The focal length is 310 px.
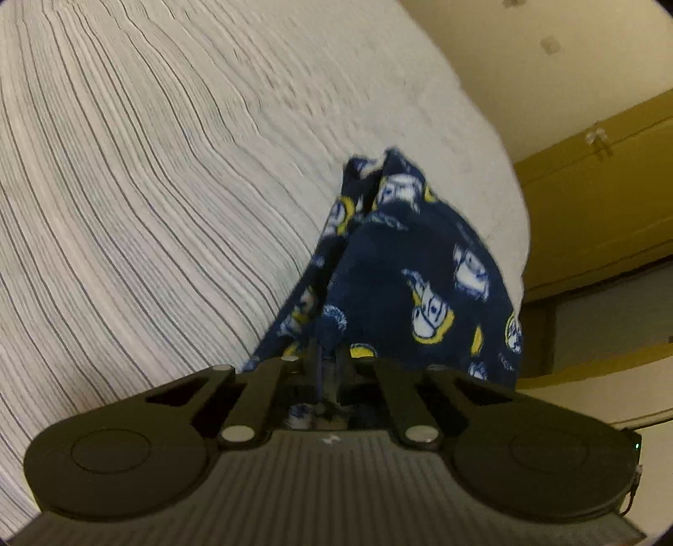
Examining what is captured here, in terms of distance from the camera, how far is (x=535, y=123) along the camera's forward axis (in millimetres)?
1296

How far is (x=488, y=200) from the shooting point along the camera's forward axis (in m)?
0.56

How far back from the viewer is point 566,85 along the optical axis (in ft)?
3.47

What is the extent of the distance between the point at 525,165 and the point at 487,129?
0.90m

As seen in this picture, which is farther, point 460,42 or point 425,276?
point 460,42

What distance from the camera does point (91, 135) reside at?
6.90 inches

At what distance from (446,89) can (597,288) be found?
2789mm

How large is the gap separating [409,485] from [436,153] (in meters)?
0.53

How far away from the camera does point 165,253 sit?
0.656ft

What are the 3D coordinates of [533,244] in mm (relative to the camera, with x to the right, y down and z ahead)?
(1223, -149, 1600)

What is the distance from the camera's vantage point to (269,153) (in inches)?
11.08

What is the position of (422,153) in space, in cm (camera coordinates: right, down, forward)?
(14.2, -18.0, 45.1)

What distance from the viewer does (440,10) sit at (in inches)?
47.00

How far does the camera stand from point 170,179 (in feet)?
0.71

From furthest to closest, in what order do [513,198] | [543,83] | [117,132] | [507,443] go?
[543,83]
[513,198]
[117,132]
[507,443]

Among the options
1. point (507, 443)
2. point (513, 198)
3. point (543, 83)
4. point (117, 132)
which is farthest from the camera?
point (543, 83)

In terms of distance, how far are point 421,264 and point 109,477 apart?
0.24m

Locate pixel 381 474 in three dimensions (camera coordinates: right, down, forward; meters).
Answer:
(0.009, 0.039, 0.049)

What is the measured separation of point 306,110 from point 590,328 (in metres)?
3.00

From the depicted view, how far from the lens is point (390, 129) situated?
0.42 metres

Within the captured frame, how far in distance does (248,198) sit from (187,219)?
0.06 meters

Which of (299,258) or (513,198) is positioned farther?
(513,198)

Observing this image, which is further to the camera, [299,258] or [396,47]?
[396,47]
